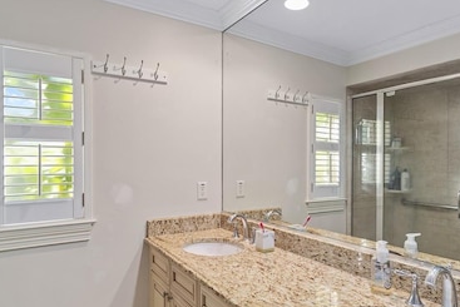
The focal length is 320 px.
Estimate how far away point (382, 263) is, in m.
1.235
